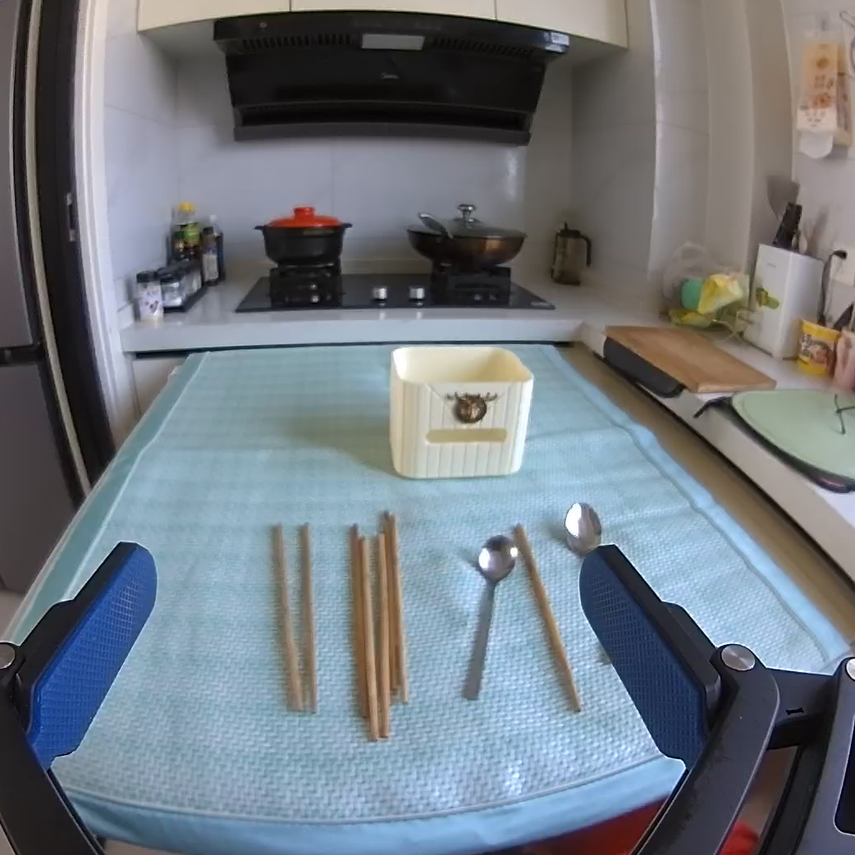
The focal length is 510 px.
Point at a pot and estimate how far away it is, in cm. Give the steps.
Position in the image: (303, 236)
Endpoints: (263, 235), (343, 235)
Apparent span = 343 - 263 = 80 px
True span ~ 20.0 cm
Distance from the camera = focal length * true span / apparent span = 510 * 20.0 / 80 = 127.5 cm
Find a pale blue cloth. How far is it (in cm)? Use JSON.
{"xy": [194, 758], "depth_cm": 26.8}
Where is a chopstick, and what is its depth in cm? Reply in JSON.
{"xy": [522, 540], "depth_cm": 49.0}
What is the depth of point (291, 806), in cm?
24.5
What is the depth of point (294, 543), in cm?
49.9
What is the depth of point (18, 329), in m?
0.93
